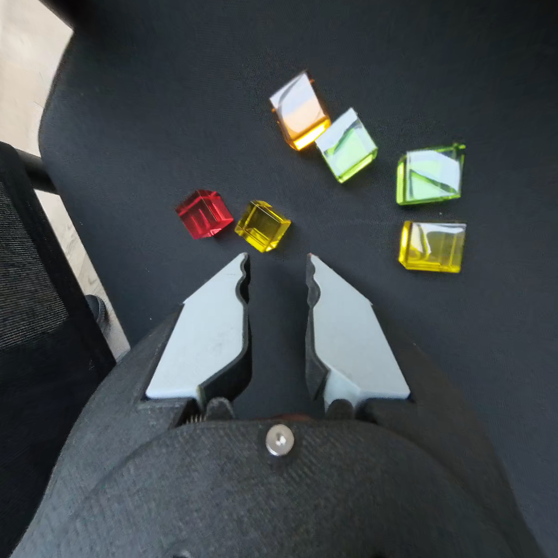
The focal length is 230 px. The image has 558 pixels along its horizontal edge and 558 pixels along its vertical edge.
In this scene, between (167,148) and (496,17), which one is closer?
(496,17)

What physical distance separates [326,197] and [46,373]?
0.251 metres

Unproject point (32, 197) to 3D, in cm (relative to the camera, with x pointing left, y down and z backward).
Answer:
(23.5, -7.8, -22.4)

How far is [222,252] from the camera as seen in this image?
0.187 m

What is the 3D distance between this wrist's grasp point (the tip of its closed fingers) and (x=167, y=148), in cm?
12.1

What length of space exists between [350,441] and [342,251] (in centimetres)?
12.4

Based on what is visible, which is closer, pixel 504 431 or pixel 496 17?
pixel 496 17

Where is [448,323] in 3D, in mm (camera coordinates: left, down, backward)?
(-107, 28, -148)

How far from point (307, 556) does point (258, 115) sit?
0.621 feet

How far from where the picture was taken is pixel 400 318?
0.156 meters

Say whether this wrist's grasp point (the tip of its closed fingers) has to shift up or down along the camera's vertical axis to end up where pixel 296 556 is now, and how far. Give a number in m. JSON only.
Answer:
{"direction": "down", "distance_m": 0.057}

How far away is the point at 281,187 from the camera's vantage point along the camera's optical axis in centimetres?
16.0

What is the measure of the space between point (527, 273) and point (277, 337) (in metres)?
0.160

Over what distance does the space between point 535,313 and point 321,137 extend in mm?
156

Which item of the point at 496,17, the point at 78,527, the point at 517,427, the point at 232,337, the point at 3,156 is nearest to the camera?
the point at 78,527

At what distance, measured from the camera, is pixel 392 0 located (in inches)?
4.74

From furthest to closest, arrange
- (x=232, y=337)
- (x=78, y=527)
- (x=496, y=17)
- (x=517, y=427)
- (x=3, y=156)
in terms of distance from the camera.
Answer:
(x=3, y=156)
(x=517, y=427)
(x=496, y=17)
(x=232, y=337)
(x=78, y=527)

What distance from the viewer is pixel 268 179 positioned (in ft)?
0.529

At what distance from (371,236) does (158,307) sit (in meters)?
0.199

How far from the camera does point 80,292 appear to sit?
0.238 m

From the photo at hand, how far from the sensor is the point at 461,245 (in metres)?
0.121

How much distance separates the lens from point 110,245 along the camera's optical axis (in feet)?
0.731

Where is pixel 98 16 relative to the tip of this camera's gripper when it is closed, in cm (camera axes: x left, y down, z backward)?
(12.3, -16.5, -0.7)

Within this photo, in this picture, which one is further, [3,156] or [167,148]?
[3,156]

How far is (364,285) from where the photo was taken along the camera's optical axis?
0.159m

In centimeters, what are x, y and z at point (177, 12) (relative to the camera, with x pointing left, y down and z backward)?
(6.3, -16.7, -14.7)

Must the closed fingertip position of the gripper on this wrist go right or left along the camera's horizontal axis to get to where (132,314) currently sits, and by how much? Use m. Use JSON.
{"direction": "left", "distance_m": 0.151}
